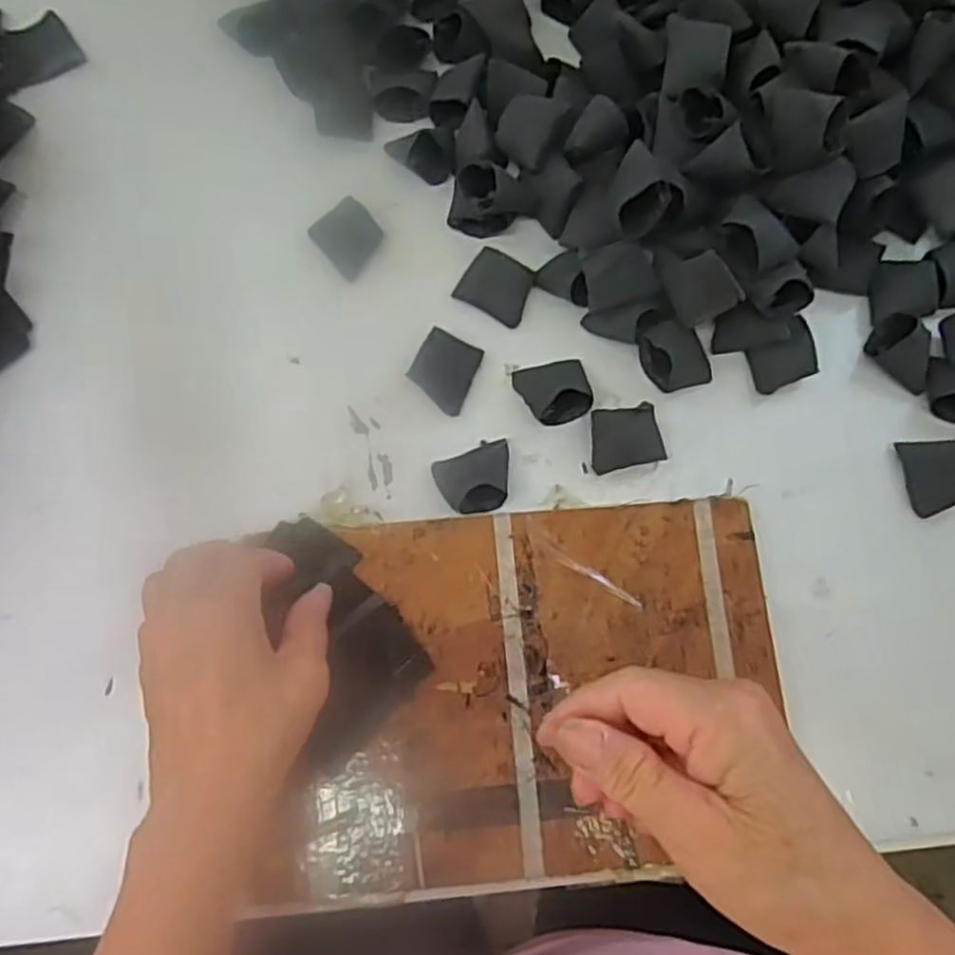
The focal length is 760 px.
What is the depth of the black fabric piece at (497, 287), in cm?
44.8
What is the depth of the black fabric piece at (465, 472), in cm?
41.3
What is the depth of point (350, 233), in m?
0.45
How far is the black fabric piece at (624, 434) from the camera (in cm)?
42.3
